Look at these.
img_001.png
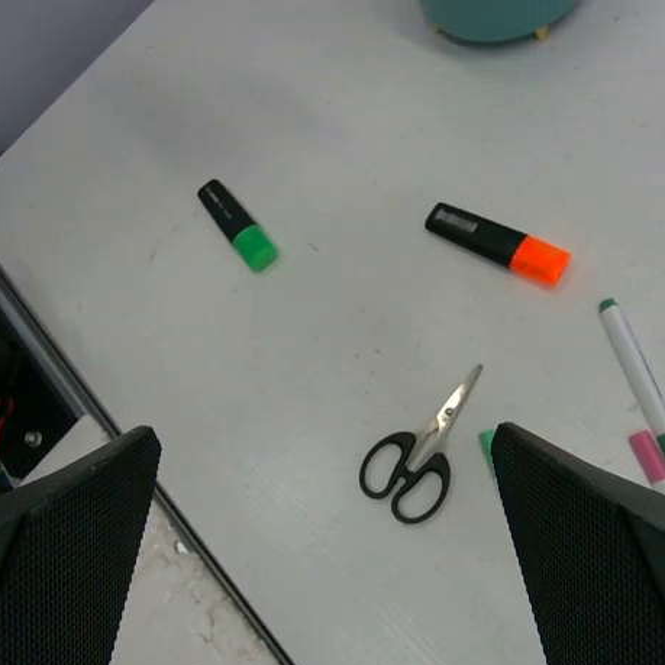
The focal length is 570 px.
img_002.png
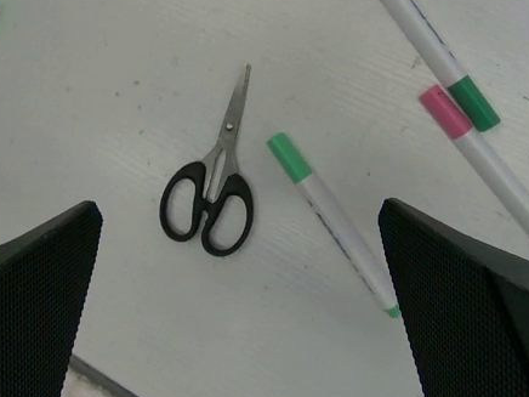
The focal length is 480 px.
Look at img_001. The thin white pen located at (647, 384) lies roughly 28.3 cm from the fingertips.
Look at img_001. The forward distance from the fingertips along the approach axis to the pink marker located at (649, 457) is 8.7 cm.
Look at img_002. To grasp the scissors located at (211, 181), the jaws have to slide left.
